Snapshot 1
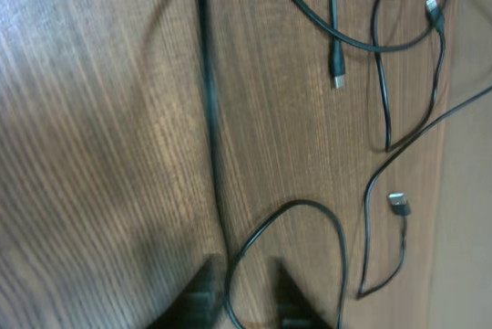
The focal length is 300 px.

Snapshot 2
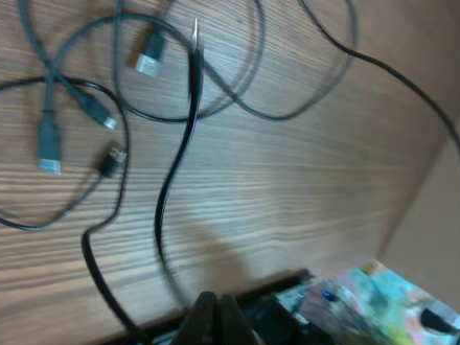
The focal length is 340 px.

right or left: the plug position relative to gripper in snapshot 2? Left.
